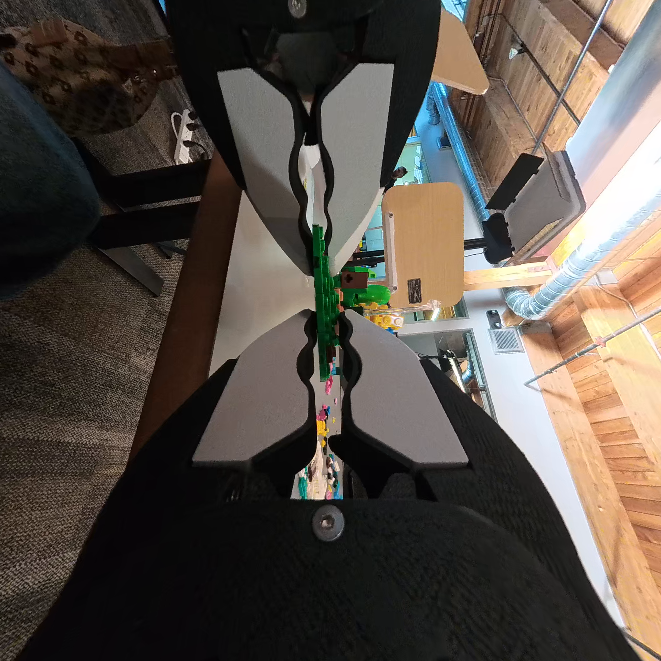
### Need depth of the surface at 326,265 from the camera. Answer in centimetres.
13.2 cm

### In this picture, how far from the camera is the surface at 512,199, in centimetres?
96.2 cm

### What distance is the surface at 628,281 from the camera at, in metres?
2.788 m

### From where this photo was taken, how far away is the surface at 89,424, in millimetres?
775 mm

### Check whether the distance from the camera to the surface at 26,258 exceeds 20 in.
No

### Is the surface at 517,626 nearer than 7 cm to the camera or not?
Yes

